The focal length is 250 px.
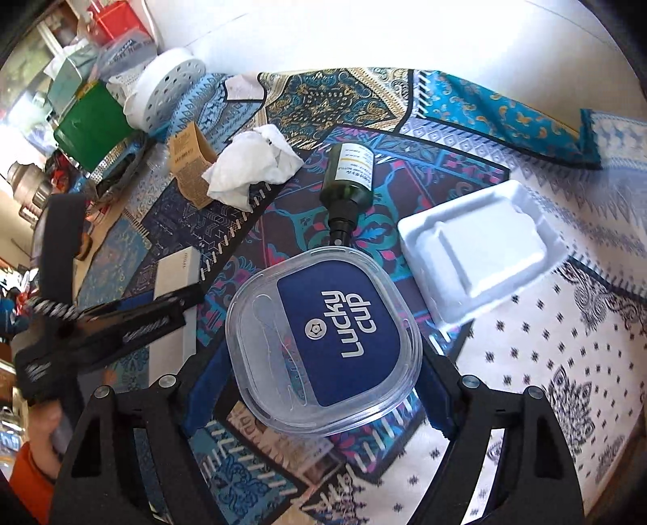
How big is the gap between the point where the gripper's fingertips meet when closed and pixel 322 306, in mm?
41

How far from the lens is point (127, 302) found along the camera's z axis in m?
0.17

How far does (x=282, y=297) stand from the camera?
100mm

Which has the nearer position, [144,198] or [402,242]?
[402,242]

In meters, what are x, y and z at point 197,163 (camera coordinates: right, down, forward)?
(-0.123, -0.107, 0.221)

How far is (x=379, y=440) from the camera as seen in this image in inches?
4.77

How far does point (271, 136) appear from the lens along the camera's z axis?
8.76 inches

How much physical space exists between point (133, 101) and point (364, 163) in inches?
16.75

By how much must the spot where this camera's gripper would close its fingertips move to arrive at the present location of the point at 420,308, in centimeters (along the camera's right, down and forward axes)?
(6.7, -0.9, 2.2)

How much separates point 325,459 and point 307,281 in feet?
0.40

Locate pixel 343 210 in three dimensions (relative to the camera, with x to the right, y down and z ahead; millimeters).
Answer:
(19, -39, 168)

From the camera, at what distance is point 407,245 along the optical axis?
150mm

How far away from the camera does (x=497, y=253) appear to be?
0.399 feet

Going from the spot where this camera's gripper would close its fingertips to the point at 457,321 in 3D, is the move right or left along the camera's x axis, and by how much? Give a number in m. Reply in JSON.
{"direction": "right", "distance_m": 0.077}

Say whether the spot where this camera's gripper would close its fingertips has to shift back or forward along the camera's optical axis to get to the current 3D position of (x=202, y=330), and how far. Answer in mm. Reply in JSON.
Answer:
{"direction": "forward", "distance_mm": 63}

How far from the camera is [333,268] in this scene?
0.10m

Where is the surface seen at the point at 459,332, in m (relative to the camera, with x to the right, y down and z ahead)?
(0.091, 0.042, 0.136)

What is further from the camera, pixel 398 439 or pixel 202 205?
pixel 202 205

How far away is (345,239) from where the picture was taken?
16.5cm

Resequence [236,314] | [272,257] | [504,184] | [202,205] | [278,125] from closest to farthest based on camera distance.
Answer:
1. [236,314]
2. [504,184]
3. [272,257]
4. [202,205]
5. [278,125]

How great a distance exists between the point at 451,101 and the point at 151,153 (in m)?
0.52

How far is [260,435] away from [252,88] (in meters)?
0.47

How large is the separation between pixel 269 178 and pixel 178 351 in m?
0.17

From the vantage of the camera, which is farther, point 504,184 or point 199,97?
point 199,97

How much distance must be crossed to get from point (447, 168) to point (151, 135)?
1.599ft

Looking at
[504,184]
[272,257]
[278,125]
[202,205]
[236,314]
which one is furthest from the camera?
[278,125]

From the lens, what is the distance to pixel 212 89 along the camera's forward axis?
353 millimetres
